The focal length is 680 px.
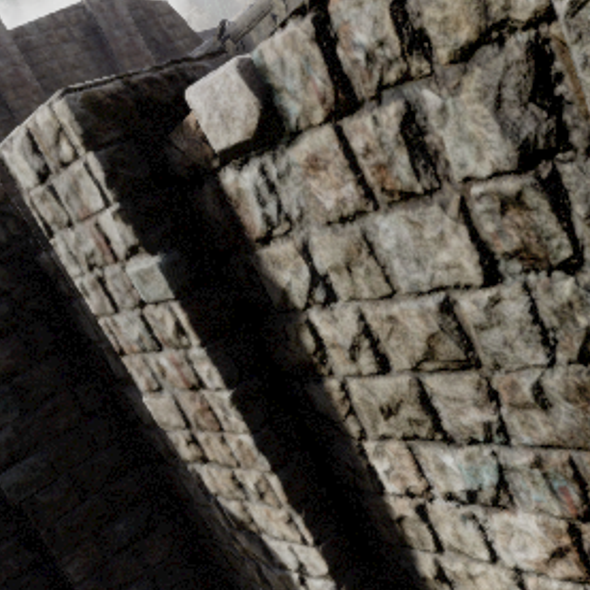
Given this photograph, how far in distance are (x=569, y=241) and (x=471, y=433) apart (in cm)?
138

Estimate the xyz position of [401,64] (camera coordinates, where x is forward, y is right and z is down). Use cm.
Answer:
(301, 48, -97)

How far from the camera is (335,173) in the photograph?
11.7ft

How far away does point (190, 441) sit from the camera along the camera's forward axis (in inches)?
213

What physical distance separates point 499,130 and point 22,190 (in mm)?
3736

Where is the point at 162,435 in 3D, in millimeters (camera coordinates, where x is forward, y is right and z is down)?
(6833, -1237, 1405)

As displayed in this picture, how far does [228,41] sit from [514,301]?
16456 mm

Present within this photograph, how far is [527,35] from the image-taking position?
8.36ft

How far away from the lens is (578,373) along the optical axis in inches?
118

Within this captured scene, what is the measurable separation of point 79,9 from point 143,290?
2588 centimetres

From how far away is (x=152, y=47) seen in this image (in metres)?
28.6

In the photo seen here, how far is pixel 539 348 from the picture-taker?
3095 millimetres

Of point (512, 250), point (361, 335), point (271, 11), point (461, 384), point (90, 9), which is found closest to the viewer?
point (512, 250)

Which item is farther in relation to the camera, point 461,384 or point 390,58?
point 461,384

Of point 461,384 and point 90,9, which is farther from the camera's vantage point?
point 90,9

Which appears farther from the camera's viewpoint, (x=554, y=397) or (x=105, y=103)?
(x=105, y=103)

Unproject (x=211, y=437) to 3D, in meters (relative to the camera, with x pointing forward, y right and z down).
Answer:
(5.09, -0.58, 1.07)

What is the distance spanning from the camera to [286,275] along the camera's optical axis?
14.0ft

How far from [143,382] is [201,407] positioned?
27.8 inches

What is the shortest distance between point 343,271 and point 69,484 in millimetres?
4699

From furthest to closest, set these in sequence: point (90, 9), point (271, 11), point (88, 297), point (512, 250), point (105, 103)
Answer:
point (90, 9), point (271, 11), point (88, 297), point (105, 103), point (512, 250)

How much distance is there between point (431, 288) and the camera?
3437 mm

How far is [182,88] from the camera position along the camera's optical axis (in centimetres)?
481
